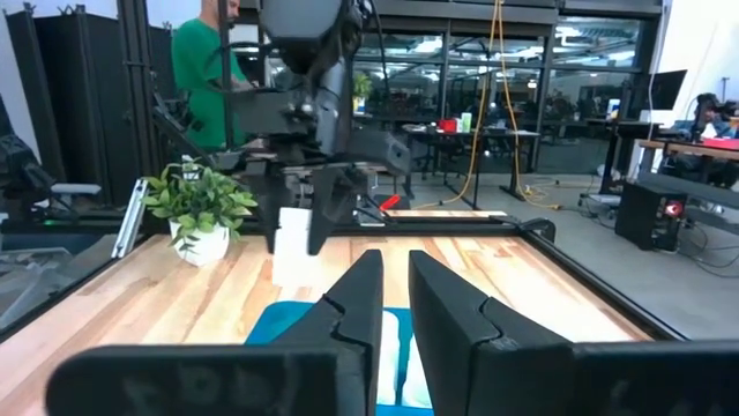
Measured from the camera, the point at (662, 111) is 323 centimetres away.
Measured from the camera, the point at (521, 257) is 66 centimetres away.
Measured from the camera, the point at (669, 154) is 296 centimetres away.
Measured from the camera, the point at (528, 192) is 407 centimetres away.
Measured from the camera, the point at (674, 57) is 374 centimetres away.
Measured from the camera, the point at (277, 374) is 3 centimetres away.
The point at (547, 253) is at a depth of 66 centimetres.
